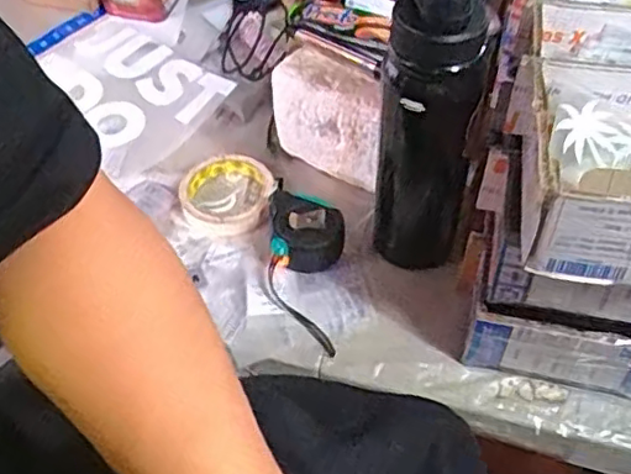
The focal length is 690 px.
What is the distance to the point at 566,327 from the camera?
512mm

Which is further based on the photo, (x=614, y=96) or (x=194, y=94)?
(x=194, y=94)

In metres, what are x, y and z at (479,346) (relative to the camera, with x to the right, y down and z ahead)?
(0.132, 0.087, 0.551)

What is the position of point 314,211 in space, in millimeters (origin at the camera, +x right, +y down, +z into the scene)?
(-1, -23, 637)

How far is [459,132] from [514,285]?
0.135 meters

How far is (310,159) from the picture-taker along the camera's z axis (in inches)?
28.76

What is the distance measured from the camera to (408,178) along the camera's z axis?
2.155ft

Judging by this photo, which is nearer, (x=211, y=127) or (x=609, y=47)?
(x=609, y=47)

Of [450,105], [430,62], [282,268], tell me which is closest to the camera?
[430,62]

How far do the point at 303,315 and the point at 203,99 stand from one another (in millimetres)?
312

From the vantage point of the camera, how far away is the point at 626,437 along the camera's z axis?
0.539m

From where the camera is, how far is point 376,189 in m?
0.694

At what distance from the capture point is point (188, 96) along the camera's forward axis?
32.43 inches

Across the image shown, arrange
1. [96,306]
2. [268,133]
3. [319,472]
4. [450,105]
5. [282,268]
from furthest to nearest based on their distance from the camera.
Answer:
[268,133]
[282,268]
[450,105]
[319,472]
[96,306]

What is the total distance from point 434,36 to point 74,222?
27.3 cm

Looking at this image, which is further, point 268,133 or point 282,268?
point 268,133

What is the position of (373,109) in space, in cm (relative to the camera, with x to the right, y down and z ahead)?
(5.3, -11.6, 62.9)

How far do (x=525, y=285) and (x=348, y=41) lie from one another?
308 mm

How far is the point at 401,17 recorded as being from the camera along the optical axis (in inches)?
19.18

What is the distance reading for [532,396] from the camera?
56.3cm

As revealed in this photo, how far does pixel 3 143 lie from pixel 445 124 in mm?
365

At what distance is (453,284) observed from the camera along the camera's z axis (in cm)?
62.1

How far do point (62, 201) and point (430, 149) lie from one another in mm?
368
